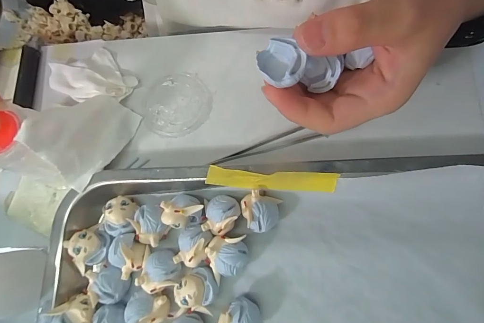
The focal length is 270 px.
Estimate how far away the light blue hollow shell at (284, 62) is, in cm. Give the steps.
Opposite edges: (256, 62), (306, 62)
Actual size ~ 2.5 cm
Size in pixels = 306 - 256 = 50 px
Depth = focal length * actual size / size in pixels = 270 * 2.5 / 50 = 13.5 cm
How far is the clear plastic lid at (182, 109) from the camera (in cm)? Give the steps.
Opposite edges: (144, 105), (212, 105)
Actual size ~ 5.9 cm
Size in pixels = 212 - 144 = 68 px
Depth = focal length * actual size / size in pixels = 270 * 5.9 / 68 = 23.4 cm
